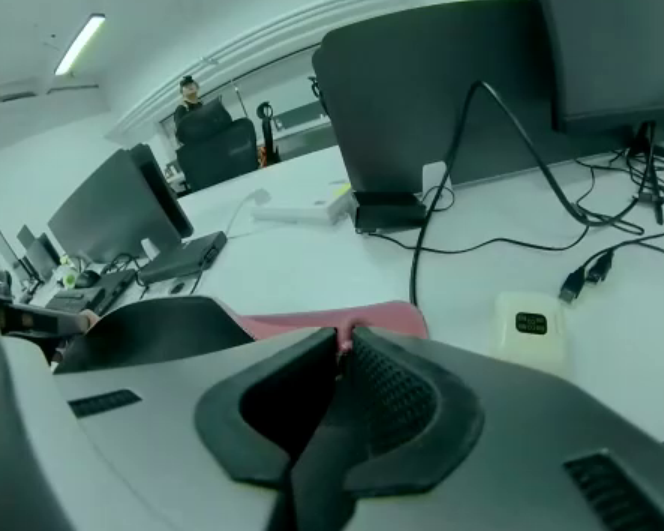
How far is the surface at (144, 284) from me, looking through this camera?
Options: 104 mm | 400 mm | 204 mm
400 mm
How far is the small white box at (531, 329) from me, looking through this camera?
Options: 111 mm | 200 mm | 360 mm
111 mm
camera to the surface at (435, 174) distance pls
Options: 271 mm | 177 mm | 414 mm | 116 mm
271 mm
